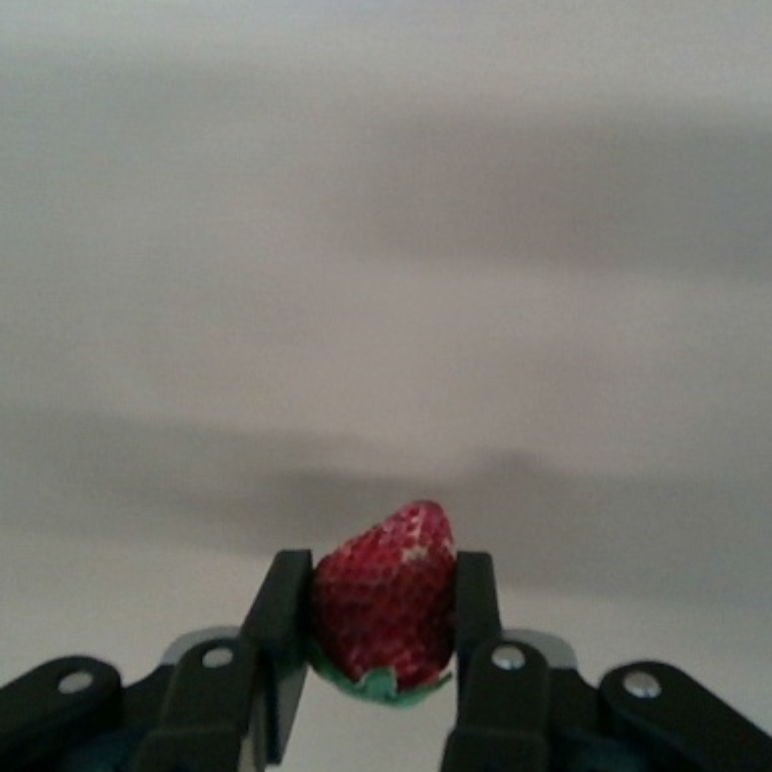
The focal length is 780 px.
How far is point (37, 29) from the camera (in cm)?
16.2
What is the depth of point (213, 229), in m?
0.175
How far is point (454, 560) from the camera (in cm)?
14.8
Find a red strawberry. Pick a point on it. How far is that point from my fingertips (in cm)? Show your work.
Where the fingertips would meet: at (387, 598), depth ≈ 16.4 cm
Red strawberry: at (386, 588), depth ≈ 13.9 cm
Forward = object depth − fingertip depth = 13.9 − 16.4 = -2.5 cm
Right of the fingertips ≈ 0.1 cm
Down from the fingertips ≈ -1.1 cm
Distance = √(forward² + right² + down²) = √((-2.5)² + 0.1² + (-1.1)²) = 2.7 cm
